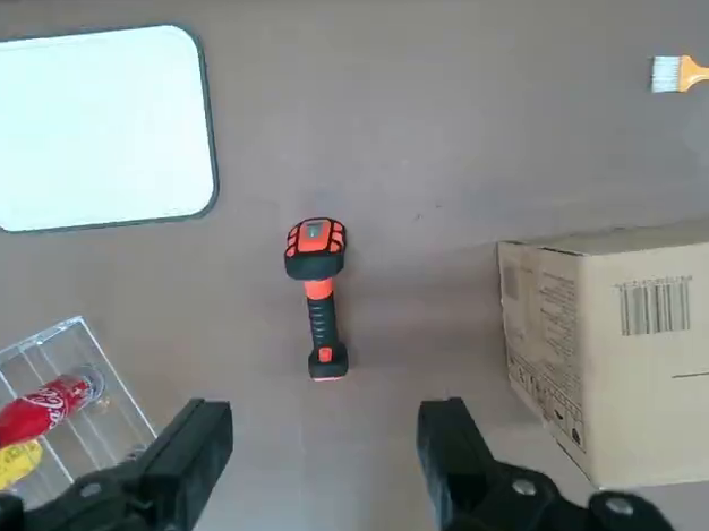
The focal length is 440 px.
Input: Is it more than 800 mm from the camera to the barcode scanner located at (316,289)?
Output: Nope.
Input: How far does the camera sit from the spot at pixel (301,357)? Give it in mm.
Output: Around 600 mm.
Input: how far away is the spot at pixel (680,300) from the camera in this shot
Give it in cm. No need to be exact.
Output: 34 cm from the camera.
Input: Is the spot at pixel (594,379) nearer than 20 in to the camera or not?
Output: Yep.
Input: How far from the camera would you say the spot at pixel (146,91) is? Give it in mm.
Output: 561 mm or so.
